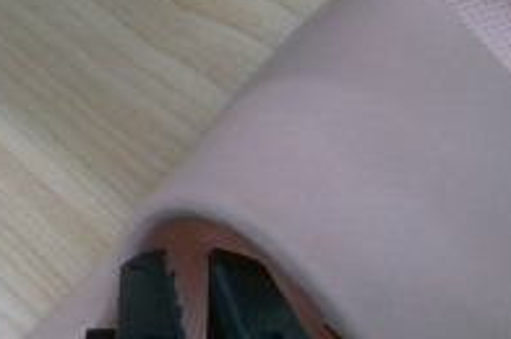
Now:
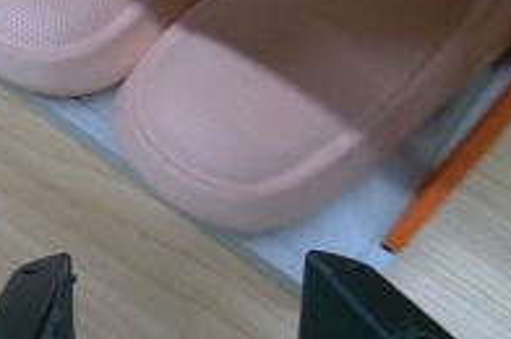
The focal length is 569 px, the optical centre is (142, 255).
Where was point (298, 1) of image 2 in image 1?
out of view
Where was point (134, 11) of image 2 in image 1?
out of view
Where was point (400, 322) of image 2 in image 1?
on the gripper
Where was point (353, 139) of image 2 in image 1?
out of view
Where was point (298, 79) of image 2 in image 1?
out of view
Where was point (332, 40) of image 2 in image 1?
out of view
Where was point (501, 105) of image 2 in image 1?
out of view
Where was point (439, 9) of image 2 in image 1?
out of view
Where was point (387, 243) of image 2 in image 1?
out of view
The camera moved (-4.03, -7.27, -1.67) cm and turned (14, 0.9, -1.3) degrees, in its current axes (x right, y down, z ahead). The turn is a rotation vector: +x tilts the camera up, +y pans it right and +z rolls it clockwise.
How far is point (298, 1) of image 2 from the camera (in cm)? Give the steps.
Same point in image 1: out of view, so can't triangulate
Depth ≈ 21.1 cm
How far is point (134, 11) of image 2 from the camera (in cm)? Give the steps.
Same point in image 1: out of view, so can't triangulate
Depth ≈ 21.7 cm
